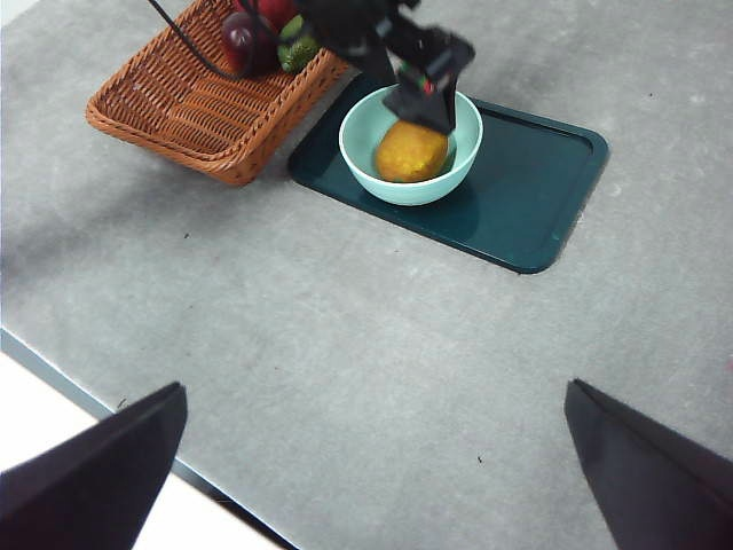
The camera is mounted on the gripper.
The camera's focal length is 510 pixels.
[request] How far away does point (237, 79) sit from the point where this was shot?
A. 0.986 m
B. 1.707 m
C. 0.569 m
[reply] C.
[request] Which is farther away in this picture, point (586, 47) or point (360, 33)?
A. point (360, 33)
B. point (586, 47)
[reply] B.
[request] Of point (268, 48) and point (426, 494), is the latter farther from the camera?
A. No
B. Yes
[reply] A.
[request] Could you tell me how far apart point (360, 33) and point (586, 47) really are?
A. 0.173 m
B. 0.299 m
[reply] B.
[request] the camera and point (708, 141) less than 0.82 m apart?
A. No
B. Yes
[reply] B.
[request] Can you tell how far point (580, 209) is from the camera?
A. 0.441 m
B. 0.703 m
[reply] A.
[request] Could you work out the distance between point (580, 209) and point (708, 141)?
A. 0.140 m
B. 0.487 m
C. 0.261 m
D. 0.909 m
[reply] A.
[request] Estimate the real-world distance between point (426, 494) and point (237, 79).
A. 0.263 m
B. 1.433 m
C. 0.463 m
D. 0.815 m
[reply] C.
